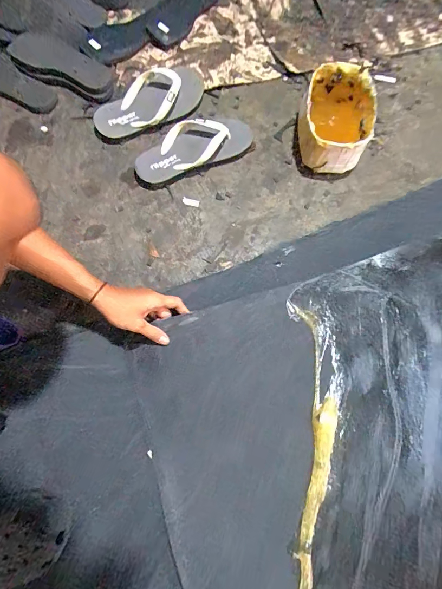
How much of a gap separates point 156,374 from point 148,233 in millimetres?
267

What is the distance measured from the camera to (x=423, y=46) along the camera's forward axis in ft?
2.57

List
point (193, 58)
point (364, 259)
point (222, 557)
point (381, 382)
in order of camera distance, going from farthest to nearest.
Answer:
point (193, 58), point (364, 259), point (381, 382), point (222, 557)

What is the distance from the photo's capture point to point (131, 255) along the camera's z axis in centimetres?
60.7

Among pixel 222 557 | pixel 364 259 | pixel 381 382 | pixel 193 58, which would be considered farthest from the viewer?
pixel 193 58

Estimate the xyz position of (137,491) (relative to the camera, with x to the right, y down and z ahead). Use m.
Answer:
(-0.123, 0.291, 0.480)

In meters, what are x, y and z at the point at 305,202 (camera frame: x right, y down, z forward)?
(0.168, -0.185, 0.651)

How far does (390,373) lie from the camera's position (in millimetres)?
543

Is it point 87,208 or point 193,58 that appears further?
point 193,58

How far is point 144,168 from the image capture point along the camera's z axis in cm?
64.3

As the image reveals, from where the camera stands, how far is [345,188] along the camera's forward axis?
2.176 feet

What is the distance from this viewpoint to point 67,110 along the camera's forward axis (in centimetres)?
68.3

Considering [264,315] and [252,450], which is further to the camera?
[264,315]

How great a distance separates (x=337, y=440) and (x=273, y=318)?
8.49 inches

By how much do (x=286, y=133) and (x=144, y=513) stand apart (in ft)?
2.42

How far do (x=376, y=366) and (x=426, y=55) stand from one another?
78.5cm

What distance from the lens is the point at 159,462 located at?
49.4 cm

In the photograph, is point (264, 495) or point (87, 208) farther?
point (87, 208)

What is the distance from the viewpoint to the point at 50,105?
2.251 feet

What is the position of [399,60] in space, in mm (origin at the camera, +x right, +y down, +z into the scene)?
(428, -561, 782)

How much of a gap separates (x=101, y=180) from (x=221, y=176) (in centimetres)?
24.1

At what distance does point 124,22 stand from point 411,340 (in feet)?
2.99

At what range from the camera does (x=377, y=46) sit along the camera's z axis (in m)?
0.77
